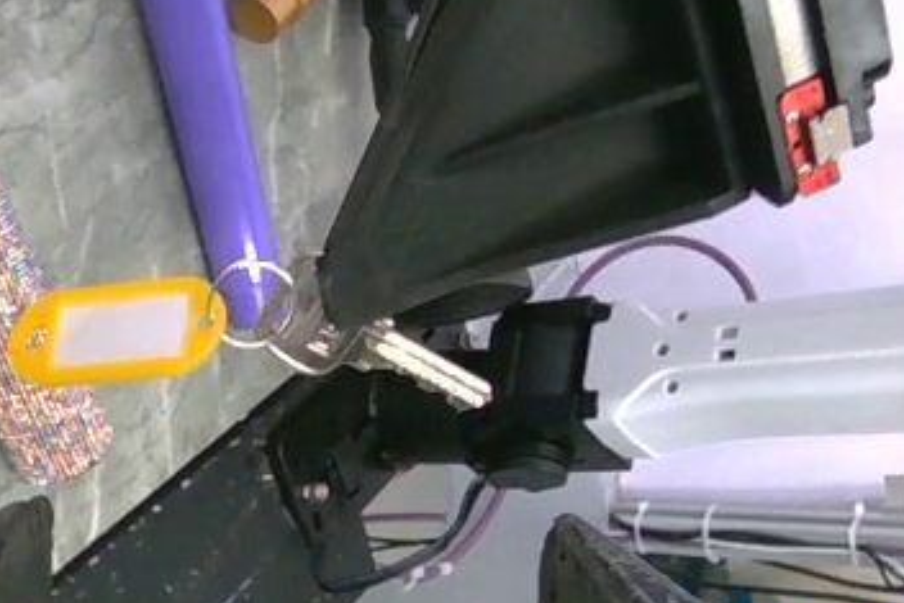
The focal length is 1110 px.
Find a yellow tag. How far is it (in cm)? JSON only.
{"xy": [111, 329], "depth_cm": 22.1}
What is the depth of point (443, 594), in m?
0.683
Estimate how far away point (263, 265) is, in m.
0.506
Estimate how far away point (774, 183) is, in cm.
19.0
